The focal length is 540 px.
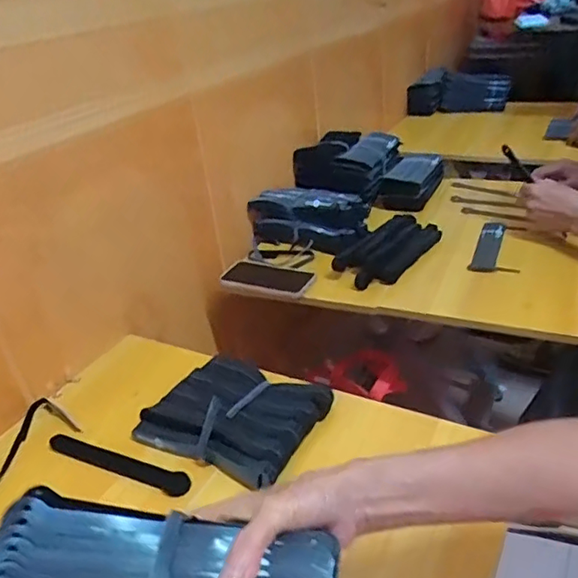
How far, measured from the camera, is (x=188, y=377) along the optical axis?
0.729m

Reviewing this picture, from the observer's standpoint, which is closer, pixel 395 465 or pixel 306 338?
pixel 395 465

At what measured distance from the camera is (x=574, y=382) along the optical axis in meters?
1.342

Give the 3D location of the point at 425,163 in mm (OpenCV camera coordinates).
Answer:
(308, -283, 1222)

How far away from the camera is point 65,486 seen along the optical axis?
62.2 centimetres

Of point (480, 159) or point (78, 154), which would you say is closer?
point (78, 154)

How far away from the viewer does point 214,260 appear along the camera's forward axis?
1.043m

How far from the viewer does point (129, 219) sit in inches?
35.96

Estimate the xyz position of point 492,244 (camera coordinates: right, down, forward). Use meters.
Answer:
(0.400, -0.088, 1.066)

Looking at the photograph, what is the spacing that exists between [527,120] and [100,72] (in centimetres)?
150.3

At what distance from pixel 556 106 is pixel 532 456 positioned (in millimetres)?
1667

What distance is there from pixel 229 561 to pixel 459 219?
935 millimetres

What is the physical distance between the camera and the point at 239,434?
0.626 meters

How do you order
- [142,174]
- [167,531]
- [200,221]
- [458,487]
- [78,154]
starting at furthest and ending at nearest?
[200,221] → [142,174] → [78,154] → [458,487] → [167,531]

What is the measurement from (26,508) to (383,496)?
22.9cm

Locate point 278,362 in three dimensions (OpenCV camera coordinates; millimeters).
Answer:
(-32, 217, 1593)

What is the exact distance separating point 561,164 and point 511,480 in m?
0.954

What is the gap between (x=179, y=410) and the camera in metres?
0.682

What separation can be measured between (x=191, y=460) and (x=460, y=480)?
1.140 ft

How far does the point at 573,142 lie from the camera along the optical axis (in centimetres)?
149.7

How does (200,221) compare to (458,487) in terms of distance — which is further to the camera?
(200,221)

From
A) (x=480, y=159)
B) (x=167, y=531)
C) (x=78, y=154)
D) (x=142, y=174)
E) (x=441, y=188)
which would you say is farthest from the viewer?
(x=480, y=159)

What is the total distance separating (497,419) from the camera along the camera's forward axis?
1.407 m
